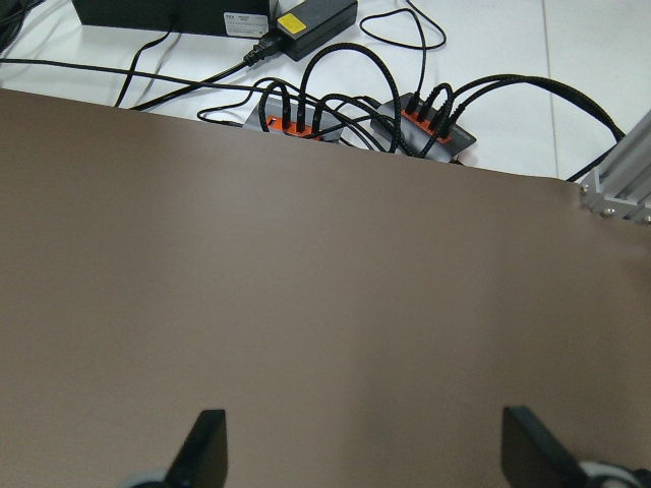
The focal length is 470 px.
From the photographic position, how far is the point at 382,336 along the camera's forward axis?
33.0 cm

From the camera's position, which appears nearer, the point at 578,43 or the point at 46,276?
the point at 46,276

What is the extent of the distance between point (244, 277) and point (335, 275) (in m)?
0.066

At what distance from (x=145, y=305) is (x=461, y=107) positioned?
331mm

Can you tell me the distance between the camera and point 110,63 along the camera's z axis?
52.6 cm

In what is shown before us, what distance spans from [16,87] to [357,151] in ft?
1.244

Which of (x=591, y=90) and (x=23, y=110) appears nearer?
(x=23, y=110)

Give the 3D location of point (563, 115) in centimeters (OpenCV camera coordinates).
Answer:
(26.3, -14.6, 52.5)

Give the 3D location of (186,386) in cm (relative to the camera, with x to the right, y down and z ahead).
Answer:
(-9.0, 9.1, 30.5)

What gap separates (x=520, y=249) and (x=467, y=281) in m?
0.054

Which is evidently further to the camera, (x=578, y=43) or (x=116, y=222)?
(x=578, y=43)

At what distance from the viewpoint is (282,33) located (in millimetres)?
531

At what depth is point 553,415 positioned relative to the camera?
1.013 feet

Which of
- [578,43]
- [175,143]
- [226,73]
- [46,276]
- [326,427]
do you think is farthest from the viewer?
[578,43]

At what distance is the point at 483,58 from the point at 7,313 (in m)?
0.546

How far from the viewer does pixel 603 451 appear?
29.8cm

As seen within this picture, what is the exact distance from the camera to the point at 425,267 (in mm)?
359

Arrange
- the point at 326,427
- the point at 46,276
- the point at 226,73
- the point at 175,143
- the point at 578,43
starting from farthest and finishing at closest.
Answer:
the point at 578,43, the point at 226,73, the point at 175,143, the point at 46,276, the point at 326,427

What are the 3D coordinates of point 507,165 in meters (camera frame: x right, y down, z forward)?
(0.186, -0.084, 0.488)

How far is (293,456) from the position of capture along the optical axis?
0.287 metres

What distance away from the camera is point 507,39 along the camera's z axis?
58.7cm

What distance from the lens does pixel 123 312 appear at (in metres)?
0.327

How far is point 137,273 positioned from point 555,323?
304 mm
